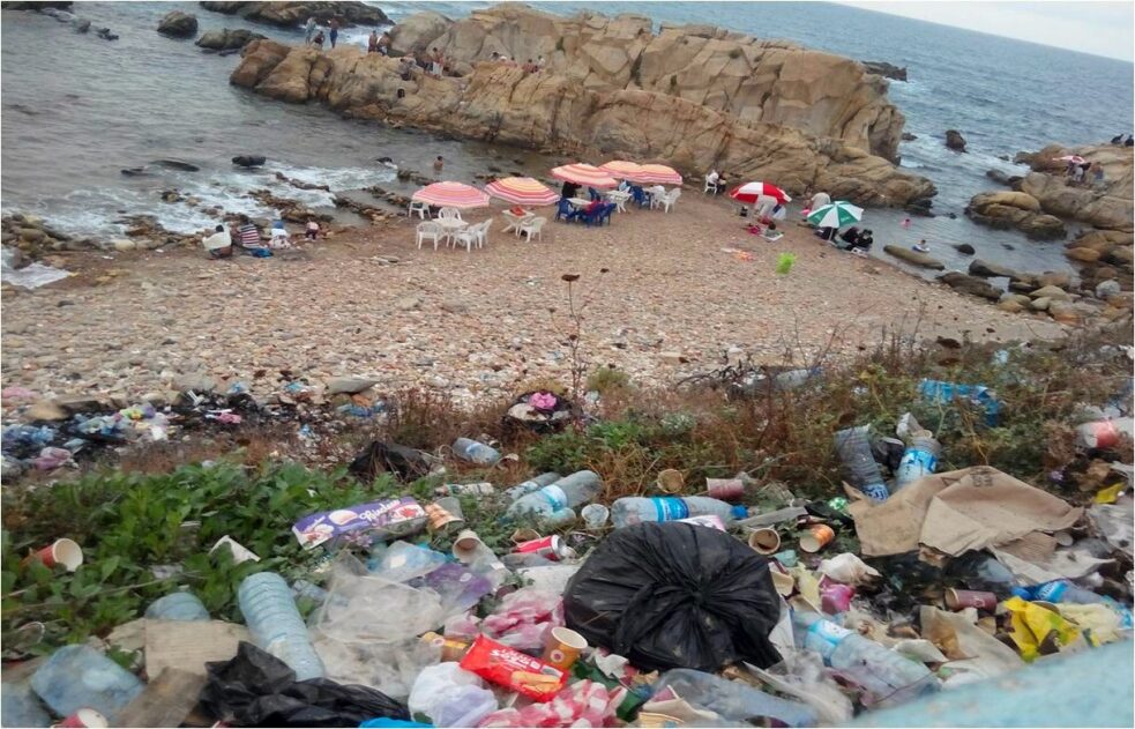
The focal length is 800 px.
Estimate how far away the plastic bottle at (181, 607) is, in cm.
320.7
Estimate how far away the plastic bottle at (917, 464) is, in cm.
481.6
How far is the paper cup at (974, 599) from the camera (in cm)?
356.8
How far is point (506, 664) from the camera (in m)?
2.88
